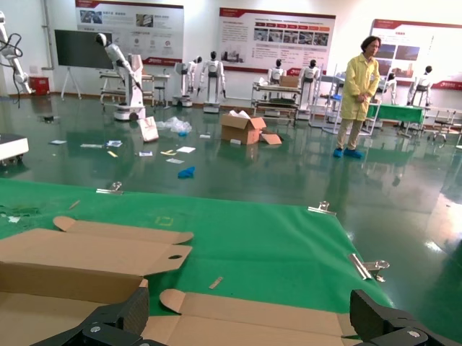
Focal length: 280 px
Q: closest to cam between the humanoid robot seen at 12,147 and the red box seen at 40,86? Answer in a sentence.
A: The nearer one is the humanoid robot.
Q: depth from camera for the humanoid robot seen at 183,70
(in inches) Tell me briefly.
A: Roughly 250.1 in from the viewpoint.
